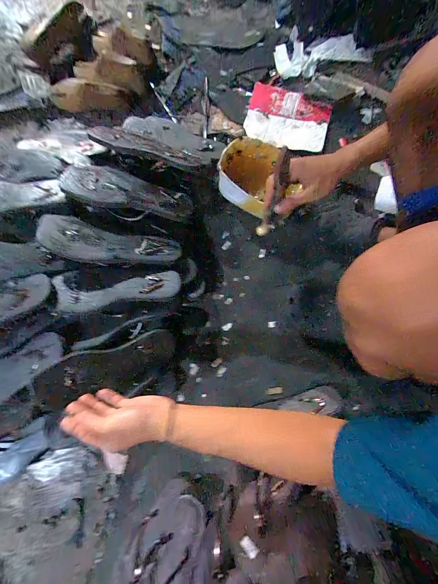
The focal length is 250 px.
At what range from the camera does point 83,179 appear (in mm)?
474

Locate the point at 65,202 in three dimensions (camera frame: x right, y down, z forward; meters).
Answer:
(-0.293, -0.171, 0.468)

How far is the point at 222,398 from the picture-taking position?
52.7 centimetres

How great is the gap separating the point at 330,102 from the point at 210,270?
0.590 metres

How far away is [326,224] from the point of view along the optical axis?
52.8cm

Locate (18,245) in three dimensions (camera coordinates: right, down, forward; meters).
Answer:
(-0.365, -0.085, 0.447)

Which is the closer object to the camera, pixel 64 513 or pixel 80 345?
pixel 80 345

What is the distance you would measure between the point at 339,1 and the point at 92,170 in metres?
0.893

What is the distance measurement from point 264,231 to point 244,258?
0.489 ft

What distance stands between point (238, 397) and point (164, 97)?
87.8 centimetres

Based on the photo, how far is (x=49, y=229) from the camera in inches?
17.66

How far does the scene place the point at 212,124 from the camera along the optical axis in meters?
0.678

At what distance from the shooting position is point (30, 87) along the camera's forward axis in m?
0.691

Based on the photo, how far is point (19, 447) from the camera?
1.606 feet

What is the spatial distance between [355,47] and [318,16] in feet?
0.489

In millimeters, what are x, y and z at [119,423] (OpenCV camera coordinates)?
(-127, 167, 312)

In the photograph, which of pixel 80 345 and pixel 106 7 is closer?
pixel 80 345

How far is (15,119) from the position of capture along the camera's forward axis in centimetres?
70.7

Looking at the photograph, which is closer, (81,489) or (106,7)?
(81,489)

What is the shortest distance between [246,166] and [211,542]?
0.757m

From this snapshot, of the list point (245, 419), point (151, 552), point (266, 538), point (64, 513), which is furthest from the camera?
point (64, 513)

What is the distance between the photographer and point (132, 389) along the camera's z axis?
0.496 m

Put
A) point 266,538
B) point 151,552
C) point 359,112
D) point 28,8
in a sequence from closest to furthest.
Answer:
point 266,538
point 151,552
point 359,112
point 28,8
